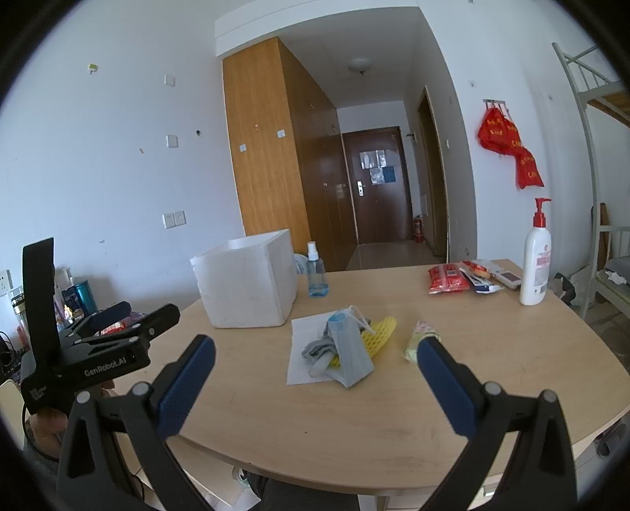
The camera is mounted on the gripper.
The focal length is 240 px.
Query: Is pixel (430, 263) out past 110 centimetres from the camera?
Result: yes
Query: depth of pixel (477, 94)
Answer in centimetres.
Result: 106.6 centimetres
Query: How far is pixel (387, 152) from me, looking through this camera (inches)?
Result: 143.4 inches
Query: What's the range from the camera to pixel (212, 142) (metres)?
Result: 1.584 metres
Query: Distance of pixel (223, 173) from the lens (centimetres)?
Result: 173.0 centimetres
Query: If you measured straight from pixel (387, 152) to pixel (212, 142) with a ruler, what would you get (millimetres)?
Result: 3049 millimetres
